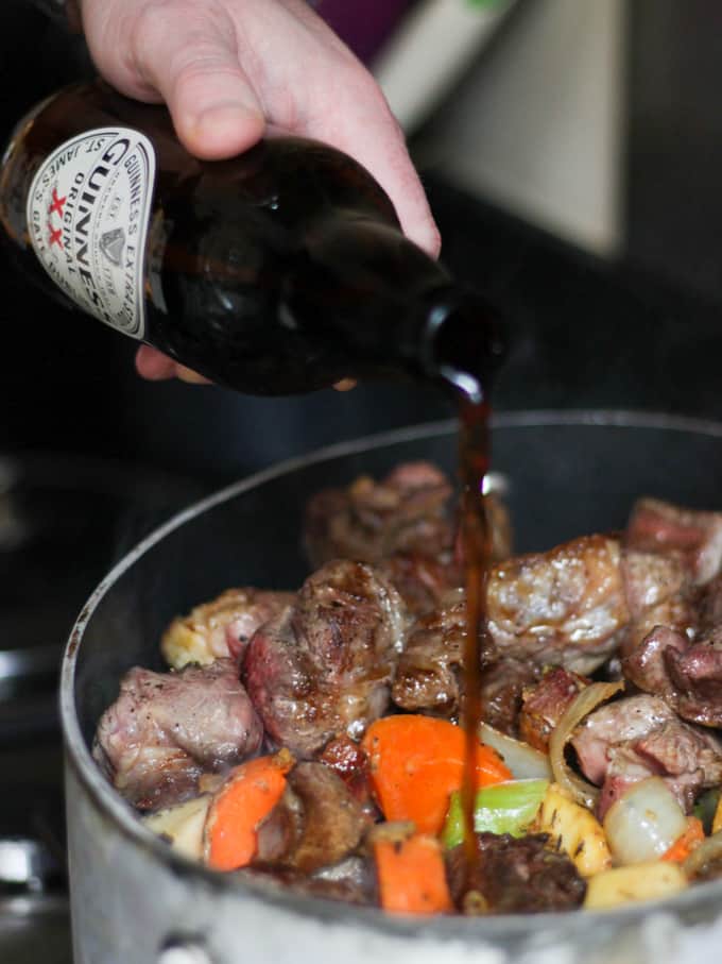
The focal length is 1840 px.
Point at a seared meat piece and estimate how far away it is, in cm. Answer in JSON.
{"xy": [326, 658], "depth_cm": 61.9}
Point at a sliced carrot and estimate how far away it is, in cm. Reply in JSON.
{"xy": [423, 767], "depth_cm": 59.0}
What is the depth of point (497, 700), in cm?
64.1
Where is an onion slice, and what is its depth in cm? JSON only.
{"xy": [565, 734], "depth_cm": 60.9}
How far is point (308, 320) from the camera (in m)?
0.567
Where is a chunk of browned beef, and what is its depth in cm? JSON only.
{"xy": [400, 530], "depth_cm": 74.8}
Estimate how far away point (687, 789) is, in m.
0.593
